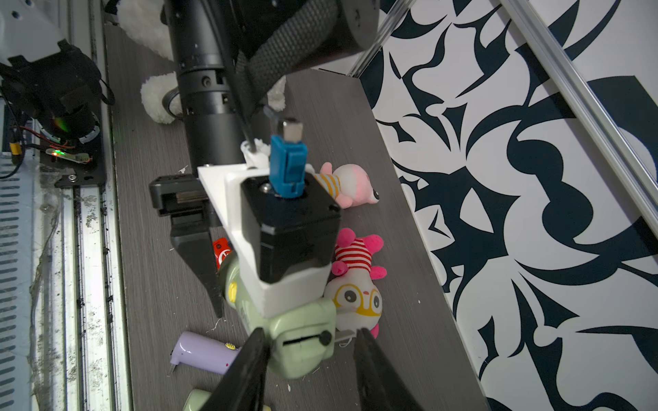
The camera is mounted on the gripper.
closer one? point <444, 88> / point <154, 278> Point <154, 278>.
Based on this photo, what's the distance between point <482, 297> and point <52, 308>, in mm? Approx. 838 mm.
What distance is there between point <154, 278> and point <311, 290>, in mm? Approx. 377 mm.
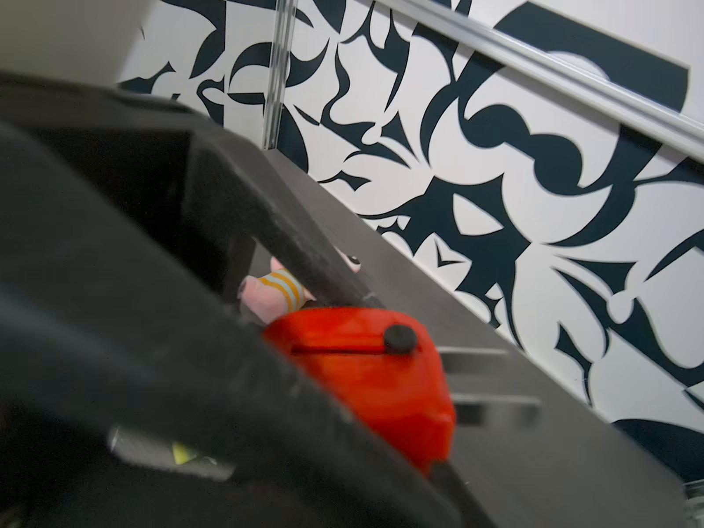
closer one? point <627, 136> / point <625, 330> Point <627, 136>.
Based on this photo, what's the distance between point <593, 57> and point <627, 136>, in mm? Approx. 115 mm.
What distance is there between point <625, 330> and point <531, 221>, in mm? Approx. 236 mm.
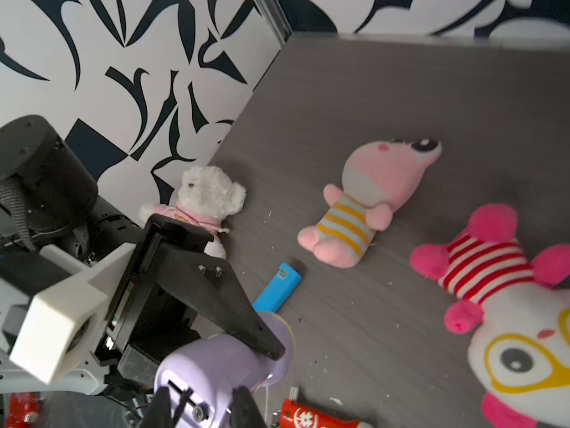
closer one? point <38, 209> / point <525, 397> Point <38, 209>.
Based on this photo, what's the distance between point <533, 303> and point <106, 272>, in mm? Approx. 382 mm.
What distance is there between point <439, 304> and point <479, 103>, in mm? Approx. 285 mm.
